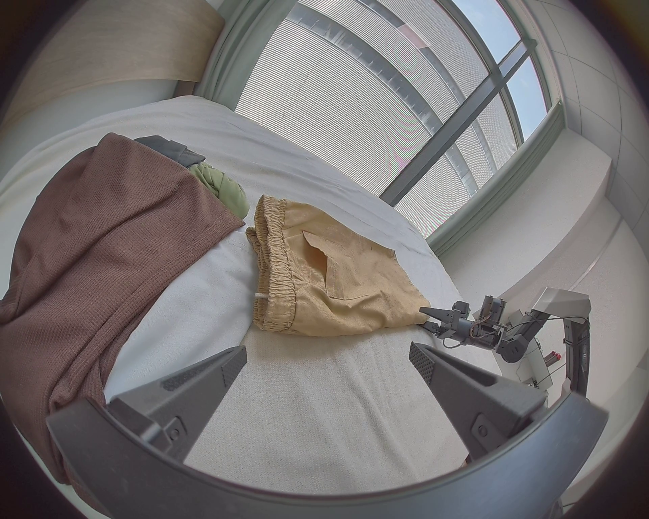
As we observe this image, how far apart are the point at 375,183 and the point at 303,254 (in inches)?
54.90

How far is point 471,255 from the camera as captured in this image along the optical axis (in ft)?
5.279

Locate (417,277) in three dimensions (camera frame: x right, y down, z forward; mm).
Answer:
(351, 65, 607)

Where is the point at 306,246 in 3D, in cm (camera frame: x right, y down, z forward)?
(-2.7, -2.2, 26.0)

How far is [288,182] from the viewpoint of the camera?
465mm

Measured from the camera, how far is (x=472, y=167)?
3.945 feet

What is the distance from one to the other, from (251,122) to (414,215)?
1.527 metres

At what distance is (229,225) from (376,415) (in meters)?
0.325

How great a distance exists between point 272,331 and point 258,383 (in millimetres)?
57

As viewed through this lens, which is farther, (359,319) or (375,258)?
(375,258)

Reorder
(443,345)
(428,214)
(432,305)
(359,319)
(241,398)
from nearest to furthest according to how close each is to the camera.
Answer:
(241,398) → (359,319) → (443,345) → (432,305) → (428,214)

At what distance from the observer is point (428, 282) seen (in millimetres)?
663

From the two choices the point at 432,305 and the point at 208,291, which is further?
the point at 432,305

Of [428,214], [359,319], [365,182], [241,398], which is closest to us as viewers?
[241,398]

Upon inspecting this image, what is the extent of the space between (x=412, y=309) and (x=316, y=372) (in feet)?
0.919

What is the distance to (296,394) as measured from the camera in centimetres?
16.0

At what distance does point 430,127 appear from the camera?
1055mm

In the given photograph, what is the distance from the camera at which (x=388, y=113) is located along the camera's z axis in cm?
96.5

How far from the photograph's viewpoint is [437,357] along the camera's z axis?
2.64 inches

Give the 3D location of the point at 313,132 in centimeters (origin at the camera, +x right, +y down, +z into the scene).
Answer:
(-6.9, -85.8, 100.9)

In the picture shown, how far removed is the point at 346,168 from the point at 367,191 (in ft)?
0.919

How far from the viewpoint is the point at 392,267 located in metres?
0.514

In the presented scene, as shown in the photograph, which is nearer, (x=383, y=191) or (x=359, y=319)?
(x=359, y=319)
